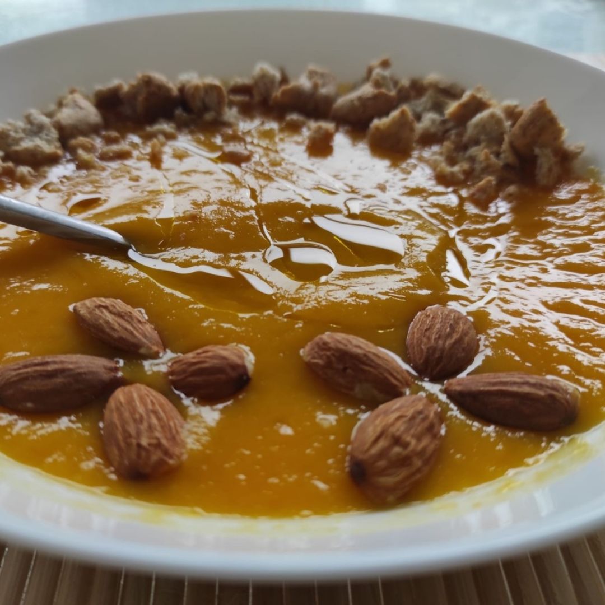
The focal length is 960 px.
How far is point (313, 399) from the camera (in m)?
0.167
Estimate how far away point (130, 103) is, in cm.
24.0
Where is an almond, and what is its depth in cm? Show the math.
Position in the image: (516, 400)
Edge pixels: (445, 389), (577, 408)
Apparent span = √((577 − 445)² + (408 − 389)²) = 133 px
Real span ≈ 2.3 cm
Depth = focal length × real span ÷ apparent span = 960 × 2.3 ÷ 133 = 16.6 cm
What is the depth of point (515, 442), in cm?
16.3
